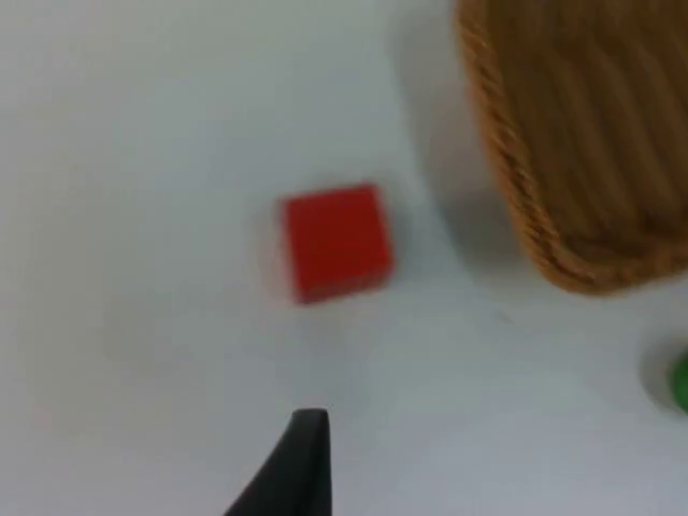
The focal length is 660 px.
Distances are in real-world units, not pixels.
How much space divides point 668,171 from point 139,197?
0.306 metres

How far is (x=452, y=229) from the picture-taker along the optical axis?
377 mm

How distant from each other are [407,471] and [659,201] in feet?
0.691

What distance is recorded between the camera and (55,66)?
402mm

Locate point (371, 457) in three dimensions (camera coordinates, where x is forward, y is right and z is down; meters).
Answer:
(0.332, 0.012, 0.094)

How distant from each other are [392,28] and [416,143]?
0.279 feet

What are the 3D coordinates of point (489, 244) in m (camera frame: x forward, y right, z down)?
(0.375, 0.080, -0.014)

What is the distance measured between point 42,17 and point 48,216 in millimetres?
138

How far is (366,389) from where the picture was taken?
34.4 centimetres

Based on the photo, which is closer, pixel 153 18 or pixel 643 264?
pixel 643 264

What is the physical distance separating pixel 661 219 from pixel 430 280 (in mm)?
137

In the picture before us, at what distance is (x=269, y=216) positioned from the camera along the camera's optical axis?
0.374 metres

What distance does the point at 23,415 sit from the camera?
330 mm

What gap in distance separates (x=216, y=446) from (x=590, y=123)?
28.3 centimetres

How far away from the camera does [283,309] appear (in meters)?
0.356

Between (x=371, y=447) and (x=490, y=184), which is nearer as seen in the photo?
(x=371, y=447)

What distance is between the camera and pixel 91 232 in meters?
0.365

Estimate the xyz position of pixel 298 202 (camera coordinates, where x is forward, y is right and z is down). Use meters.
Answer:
(0.325, -0.025, -0.033)

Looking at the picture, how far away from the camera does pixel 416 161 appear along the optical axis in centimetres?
39.2

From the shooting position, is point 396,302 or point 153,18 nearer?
point 396,302

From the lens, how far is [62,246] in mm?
361
